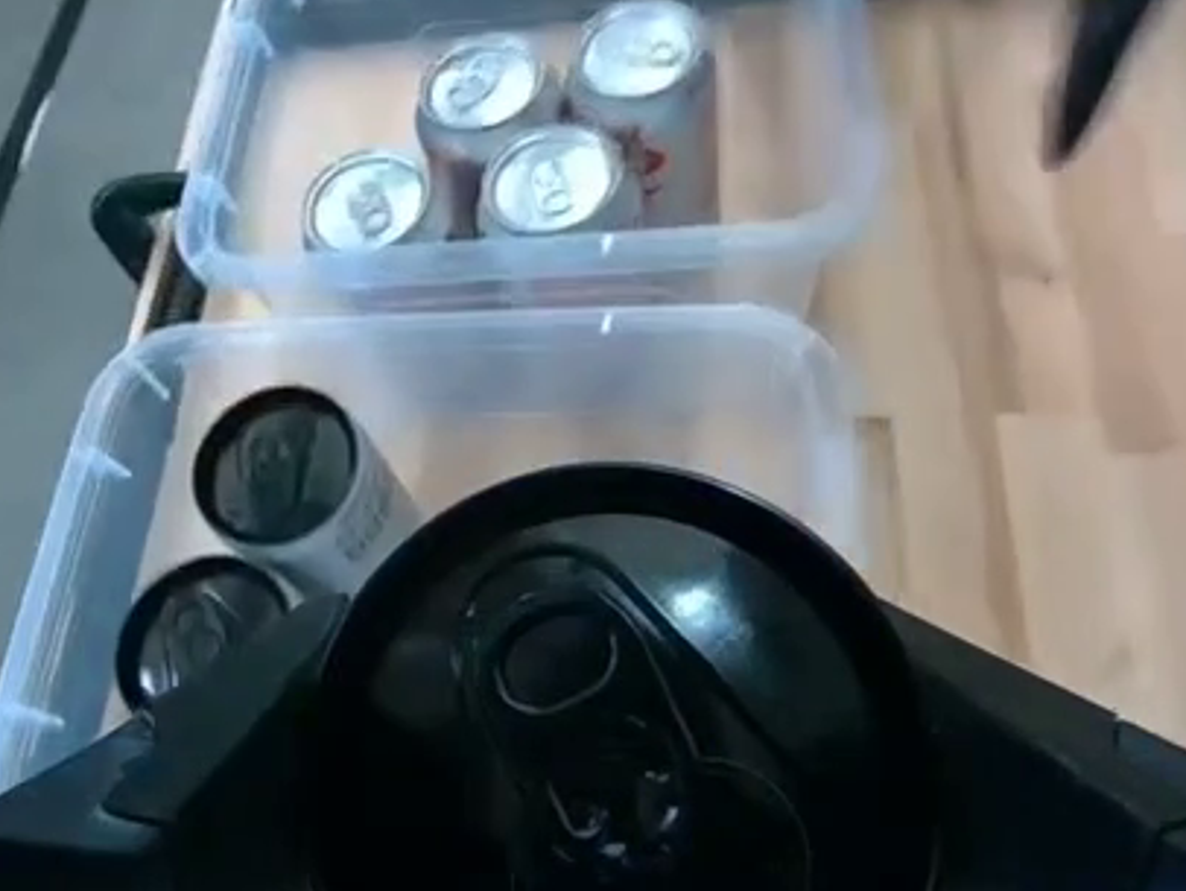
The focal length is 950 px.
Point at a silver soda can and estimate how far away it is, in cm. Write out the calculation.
Location: (489, 83)
Endpoints: (434, 170), (530, 45)
Apparent size = √((530 − 434)² + (170 − 45)²) = 158 px
True size ≈ 6.8 cm
Depth = focal length × true size / apparent size = 950 × 6.8 / 158 = 40.9 cm
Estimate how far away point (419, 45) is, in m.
0.460
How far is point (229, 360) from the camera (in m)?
0.338
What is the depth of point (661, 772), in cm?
7.9
